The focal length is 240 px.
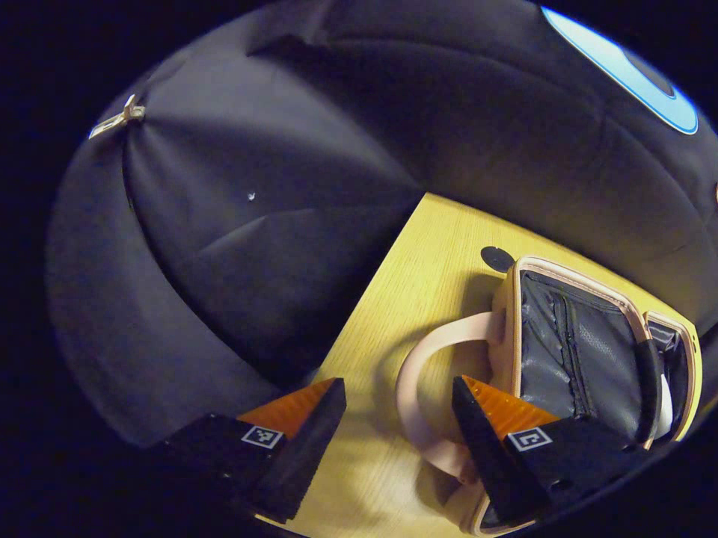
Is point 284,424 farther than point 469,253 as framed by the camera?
No

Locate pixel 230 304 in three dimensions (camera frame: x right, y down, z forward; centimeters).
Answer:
(-20.5, 6.0, 33.9)

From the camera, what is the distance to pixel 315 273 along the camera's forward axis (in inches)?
14.80

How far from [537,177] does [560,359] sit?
0.891ft

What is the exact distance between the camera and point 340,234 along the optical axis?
393 millimetres

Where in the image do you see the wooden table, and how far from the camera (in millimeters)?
(410, 299), 229 millimeters

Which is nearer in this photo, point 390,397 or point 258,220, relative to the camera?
point 390,397

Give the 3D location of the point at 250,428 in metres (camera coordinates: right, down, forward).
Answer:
(-0.050, 0.072, 0.071)

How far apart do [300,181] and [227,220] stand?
0.13m

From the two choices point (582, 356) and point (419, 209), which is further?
point (419, 209)

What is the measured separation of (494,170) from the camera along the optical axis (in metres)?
0.28

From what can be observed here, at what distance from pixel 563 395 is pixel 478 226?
0.30 m

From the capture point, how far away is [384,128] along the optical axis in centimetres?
28.5

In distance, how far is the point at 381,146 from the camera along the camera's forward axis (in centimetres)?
31.4

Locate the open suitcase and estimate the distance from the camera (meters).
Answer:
(582, 351), 0.136 meters

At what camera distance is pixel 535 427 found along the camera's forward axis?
58mm

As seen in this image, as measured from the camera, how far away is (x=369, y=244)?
1.313 feet

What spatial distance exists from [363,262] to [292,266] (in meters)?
0.11

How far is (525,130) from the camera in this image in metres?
0.19
